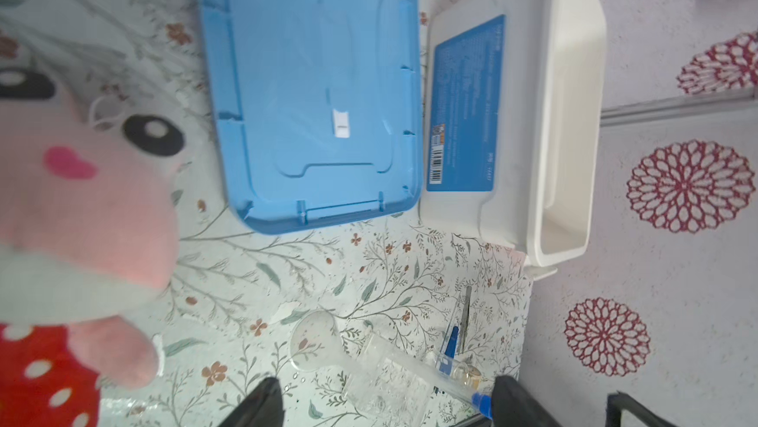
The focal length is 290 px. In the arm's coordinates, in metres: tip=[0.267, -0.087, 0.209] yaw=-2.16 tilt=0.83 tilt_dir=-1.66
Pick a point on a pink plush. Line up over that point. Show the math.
Pink plush: at (88, 215)
Where the gripper would land: (214, 272)
Gap right in the image ≈ -0.067 m
Gap up in the image ≈ 0.052 m
Image right, in the arm's axes = (cos(yaw), sin(yaw)) = (cos(-2.16), sin(-2.16)) = (-0.556, -0.831)
Image up, in the arm's axes = (-sin(yaw), cos(yaw)) = (0.831, -0.556)
Move = gap right × image right + gap up × image up = -0.067 × (-0.556, -0.831) + 0.052 × (0.831, -0.556) = (0.080, 0.027) m
New position = tip + move = (0.267, -0.087) + (0.080, 0.027) = (0.347, -0.060) m
Length of the move = √(0.080² + 0.027²) = 0.084 m
Lined up before the move (within 0.02 m)? 0.084 ≥ 0.02, so no
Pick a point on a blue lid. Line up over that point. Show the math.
Blue lid: at (310, 36)
Where the gripper would land: (214, 272)
Gap right in the image ≈ 0.092 m
Gap up in the image ≈ 0.201 m
Image right, in the arm's axes = (cos(yaw), sin(yaw)) = (cos(-2.16), sin(-2.16)) = (-0.556, -0.831)
Image up, in the arm's axes = (-sin(yaw), cos(yaw)) = (0.831, -0.556)
Move = gap right × image right + gap up × image up = 0.092 × (-0.556, -0.831) + 0.201 × (0.831, -0.556) = (0.116, -0.188) m
New position = tip + move = (0.267, -0.087) + (0.116, -0.188) = (0.383, -0.275) m
Length of the move = √(0.116² + (-0.188)²) = 0.221 m
Lined up before the move (within 0.02 m)? 0.221 ≥ 0.02, so no
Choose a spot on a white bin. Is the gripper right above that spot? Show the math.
White bin: at (533, 211)
Where the gripper would land: (214, 272)
Gap right in the image ≈ 0.235 m
Gap up in the image ≈ 0.044 m
Image right, in the arm's axes = (cos(yaw), sin(yaw)) = (cos(-2.16), sin(-2.16)) = (-0.556, -0.831)
Image up, in the arm's axes = (-sin(yaw), cos(yaw)) = (0.831, -0.556)
Move = gap right × image right + gap up × image up = 0.235 × (-0.556, -0.831) + 0.044 × (0.831, -0.556) = (-0.094, -0.220) m
New position = tip + move = (0.267, -0.087) + (-0.094, -0.220) = (0.173, -0.307) m
Length of the move = √((-0.094)² + (-0.220)²) = 0.239 m
Lined up (within 0.02 m)? 0.239 ≥ 0.02, so no
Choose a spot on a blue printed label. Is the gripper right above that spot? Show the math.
Blue printed label: at (469, 56)
Where the gripper would land: (214, 272)
Gap right in the image ≈ 0.265 m
Gap up in the image ≈ 0.214 m
Image right, in the arm's axes = (cos(yaw), sin(yaw)) = (cos(-2.16), sin(-2.16)) = (-0.556, -0.831)
Image up, in the arm's axes = (-sin(yaw), cos(yaw)) = (0.831, -0.556)
Move = gap right × image right + gap up × image up = 0.265 × (-0.556, -0.831) + 0.214 × (0.831, -0.556) = (0.030, -0.339) m
New position = tip + move = (0.267, -0.087) + (0.030, -0.339) = (0.297, -0.426) m
Length of the move = √(0.030² + (-0.339)²) = 0.340 m
Lined up (within 0.02 m)? 0.340 ≥ 0.02, so no
